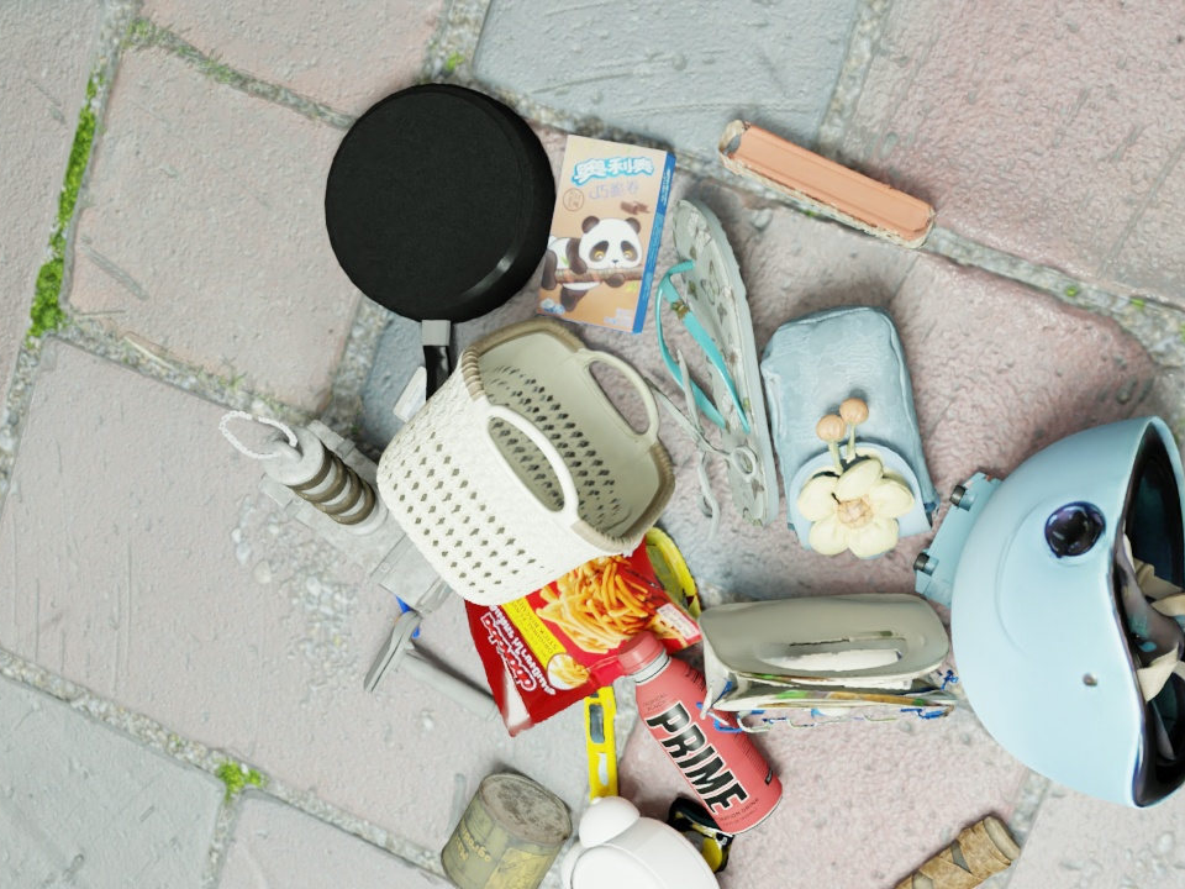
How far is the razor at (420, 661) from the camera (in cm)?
99.5
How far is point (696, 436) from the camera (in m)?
0.904
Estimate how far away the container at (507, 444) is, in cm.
85.9
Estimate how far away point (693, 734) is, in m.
0.890
